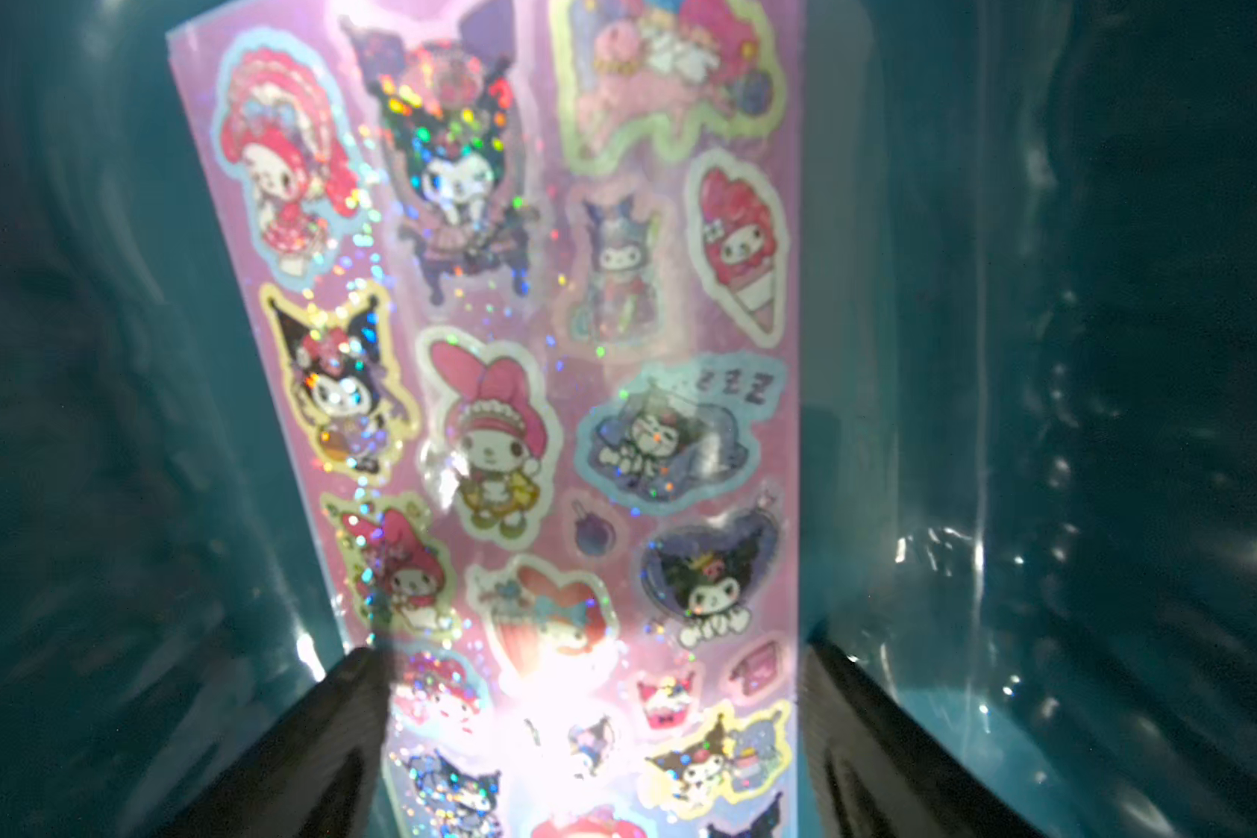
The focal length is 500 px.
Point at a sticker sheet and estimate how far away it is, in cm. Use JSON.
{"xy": [497, 130], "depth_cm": 6.6}
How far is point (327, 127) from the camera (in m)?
0.067
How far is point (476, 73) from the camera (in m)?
0.064
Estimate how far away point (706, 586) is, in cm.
9.1
